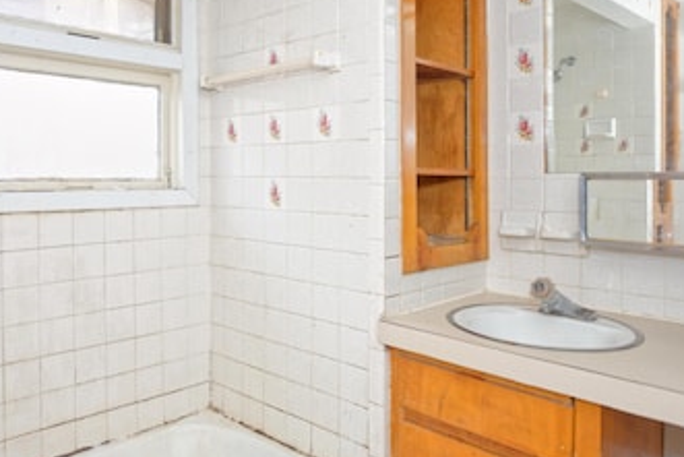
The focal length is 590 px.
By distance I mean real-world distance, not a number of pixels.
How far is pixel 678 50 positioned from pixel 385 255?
0.97 metres

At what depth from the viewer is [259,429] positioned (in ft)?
6.81

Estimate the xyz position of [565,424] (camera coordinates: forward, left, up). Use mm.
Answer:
(1458, -483, -432)

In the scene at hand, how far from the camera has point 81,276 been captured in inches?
70.8

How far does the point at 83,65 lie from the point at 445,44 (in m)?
1.23

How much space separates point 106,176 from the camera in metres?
1.91

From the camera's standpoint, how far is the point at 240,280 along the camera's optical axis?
6.85ft

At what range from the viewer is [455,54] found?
2.05m

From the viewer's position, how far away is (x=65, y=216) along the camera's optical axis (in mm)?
1742

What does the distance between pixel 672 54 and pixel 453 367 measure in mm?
1048

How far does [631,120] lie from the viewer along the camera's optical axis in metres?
1.83

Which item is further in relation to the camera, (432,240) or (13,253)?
(432,240)

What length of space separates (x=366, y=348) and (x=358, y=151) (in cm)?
57

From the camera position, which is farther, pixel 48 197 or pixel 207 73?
pixel 207 73

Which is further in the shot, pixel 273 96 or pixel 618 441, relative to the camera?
pixel 273 96

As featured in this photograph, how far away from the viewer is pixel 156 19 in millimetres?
2010

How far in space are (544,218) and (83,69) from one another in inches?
61.8

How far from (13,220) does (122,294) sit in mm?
453

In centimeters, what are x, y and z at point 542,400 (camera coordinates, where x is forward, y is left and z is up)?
(148, -44, -39)

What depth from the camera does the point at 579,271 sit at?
1967 mm

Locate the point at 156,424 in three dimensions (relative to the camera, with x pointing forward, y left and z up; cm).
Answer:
(207, 67, -69)
